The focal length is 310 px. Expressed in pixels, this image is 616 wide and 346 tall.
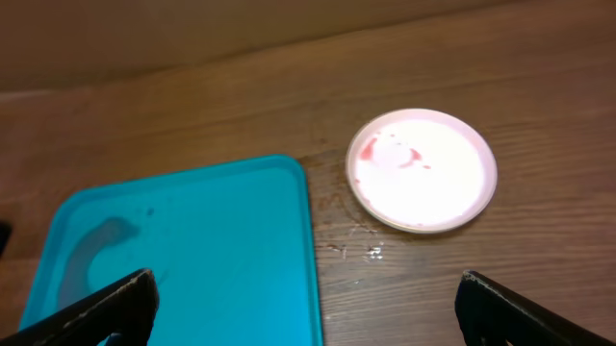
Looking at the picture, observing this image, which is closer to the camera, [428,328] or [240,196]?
[428,328]

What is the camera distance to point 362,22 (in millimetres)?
576

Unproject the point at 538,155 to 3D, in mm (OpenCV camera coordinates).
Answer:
(310, -22, 412)

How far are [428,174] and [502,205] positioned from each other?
0.315 ft

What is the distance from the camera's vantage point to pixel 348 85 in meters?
0.53

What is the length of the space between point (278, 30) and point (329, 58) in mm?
111

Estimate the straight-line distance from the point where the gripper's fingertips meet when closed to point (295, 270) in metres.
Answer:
0.32

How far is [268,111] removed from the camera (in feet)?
1.77

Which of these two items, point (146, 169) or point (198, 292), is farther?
point (146, 169)

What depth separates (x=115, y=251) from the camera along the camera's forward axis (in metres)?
0.47

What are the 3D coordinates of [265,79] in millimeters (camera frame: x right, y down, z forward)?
(-74, -171, 577)

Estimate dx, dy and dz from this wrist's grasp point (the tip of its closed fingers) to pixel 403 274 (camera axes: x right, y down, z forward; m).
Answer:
(0.119, 0.089, 0.281)

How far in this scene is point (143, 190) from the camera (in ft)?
1.66

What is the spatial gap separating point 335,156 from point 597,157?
0.34 metres

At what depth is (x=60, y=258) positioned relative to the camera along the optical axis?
0.48 meters

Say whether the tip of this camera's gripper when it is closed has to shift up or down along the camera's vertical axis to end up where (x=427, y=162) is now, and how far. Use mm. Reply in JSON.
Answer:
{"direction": "up", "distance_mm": 47}

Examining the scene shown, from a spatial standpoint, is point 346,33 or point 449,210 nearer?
point 449,210

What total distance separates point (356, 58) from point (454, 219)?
1.085 ft

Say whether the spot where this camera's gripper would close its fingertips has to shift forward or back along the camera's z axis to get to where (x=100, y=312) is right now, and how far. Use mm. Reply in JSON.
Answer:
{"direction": "back", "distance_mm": 25}

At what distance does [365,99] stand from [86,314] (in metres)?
0.49

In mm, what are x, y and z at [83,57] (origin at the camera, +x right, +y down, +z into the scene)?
(-443, -229, 617)

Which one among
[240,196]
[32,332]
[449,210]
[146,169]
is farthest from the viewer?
[146,169]

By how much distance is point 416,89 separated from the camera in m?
0.50

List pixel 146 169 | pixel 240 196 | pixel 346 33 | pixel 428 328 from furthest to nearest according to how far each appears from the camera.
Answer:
1. pixel 346 33
2. pixel 146 169
3. pixel 240 196
4. pixel 428 328

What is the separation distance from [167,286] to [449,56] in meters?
0.56

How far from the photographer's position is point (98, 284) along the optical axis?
446 mm

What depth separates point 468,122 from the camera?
45.5 centimetres
